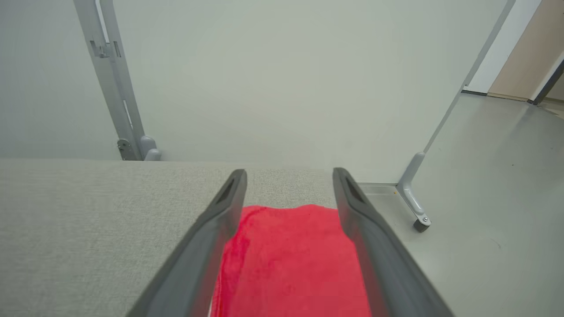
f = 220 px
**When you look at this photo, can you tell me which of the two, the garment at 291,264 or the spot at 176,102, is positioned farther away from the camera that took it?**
Of the garment at 291,264 and the spot at 176,102, the one farther from the camera is the spot at 176,102.

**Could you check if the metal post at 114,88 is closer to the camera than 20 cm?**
No.

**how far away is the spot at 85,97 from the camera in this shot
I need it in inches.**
Along the camera's viewing axis, the spot at 85,97 is 21 in out.

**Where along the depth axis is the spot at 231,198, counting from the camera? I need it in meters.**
Along the camera's viewing axis, the spot at 231,198 is 0.09 m out.

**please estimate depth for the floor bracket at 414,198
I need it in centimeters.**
From where the picture was taken, the floor bracket at 414,198 is about 92 cm away.

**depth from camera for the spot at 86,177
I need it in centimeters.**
Looking through the camera, the spot at 86,177 is about 32 cm away.

